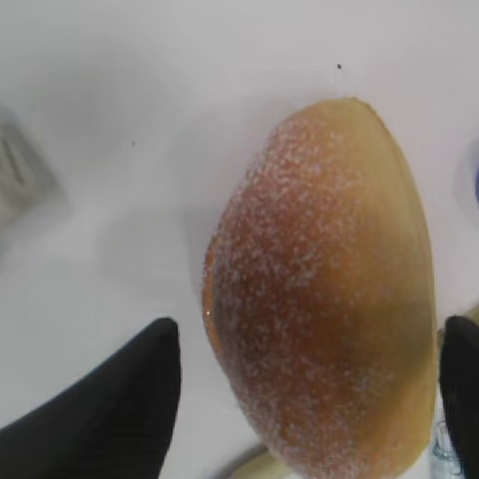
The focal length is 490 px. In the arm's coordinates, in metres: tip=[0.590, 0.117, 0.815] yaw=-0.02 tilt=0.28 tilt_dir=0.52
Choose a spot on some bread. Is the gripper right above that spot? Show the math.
Bread: pixel (322, 289)
Where the gripper would land: (311, 352)
Error right in the image ≈ -0.001 m
Error up in the image ≈ 0.021 m
Image right, in the arm's axes = (cos(yaw), sin(yaw)) = (cos(-0.02), sin(-0.02)) = (1.000, -0.020)
Image up, in the arm's axes = (-sin(yaw), cos(yaw)) = (0.020, 1.000)
Move = error right * image right + error up * image up = -0.001 * (1.000, -0.020) + 0.021 * (0.020, 1.000) = (-0.001, 0.021) m
New position = tip + move = (0.590, 0.117) + (-0.001, 0.021) = (0.589, 0.138) m
Length of the move = sqrt((-0.001)^2 + 0.021^2) = 0.021 m
Lined up (within 0.02 m)? 0.021 >= 0.02, so no
